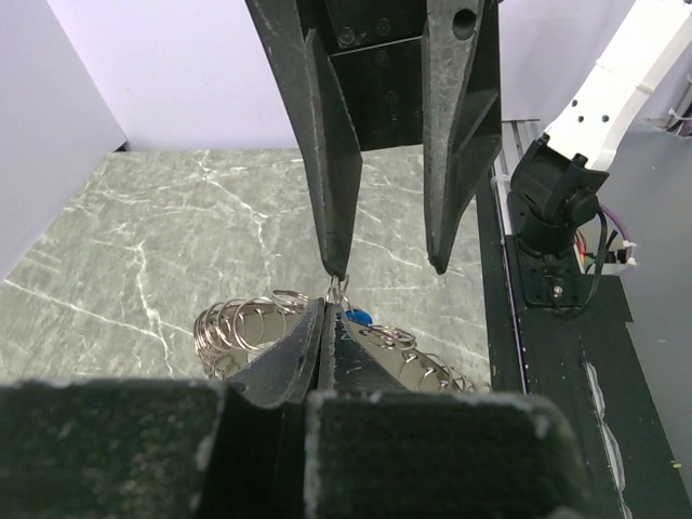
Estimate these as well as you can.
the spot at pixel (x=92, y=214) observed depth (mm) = 720
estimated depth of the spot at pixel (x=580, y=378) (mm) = 436
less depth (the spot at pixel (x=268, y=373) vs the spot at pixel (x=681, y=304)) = spot at pixel (x=268, y=373)
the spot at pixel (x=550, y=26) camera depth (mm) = 618
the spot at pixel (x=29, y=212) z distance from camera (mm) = 686
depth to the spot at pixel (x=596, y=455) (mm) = 388
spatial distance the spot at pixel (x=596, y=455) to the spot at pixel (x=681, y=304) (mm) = 217
